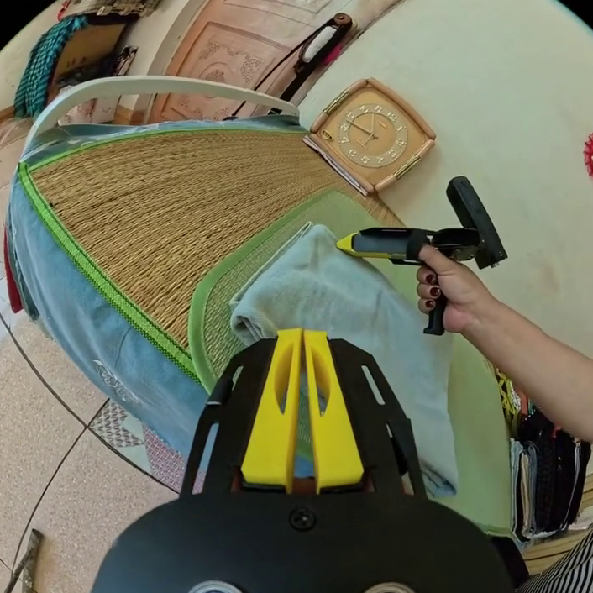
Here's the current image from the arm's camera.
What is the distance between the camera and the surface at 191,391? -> Approximately 21.3 cm.
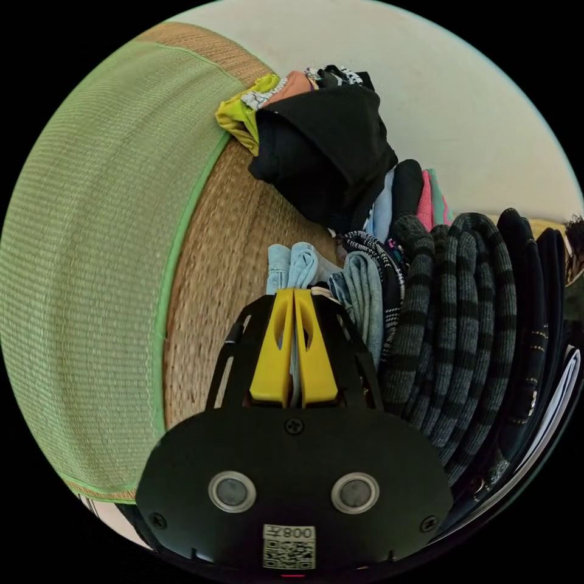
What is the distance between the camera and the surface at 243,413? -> Approximately 5.0 cm.
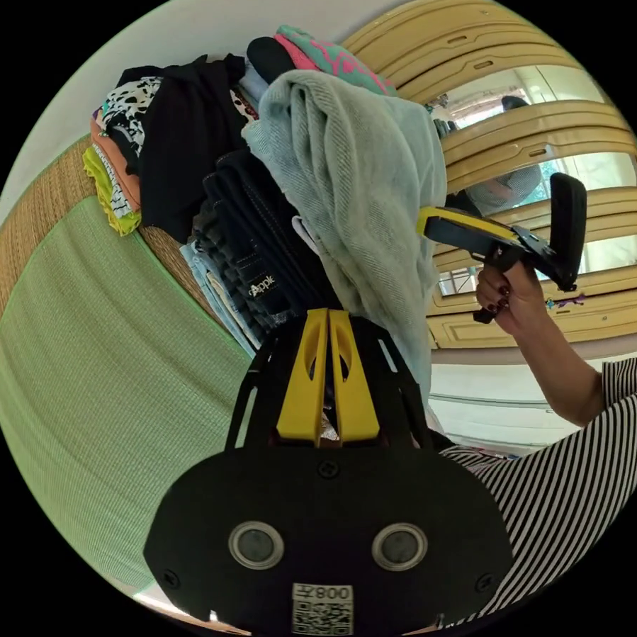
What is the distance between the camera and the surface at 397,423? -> Approximately 6.1 cm.
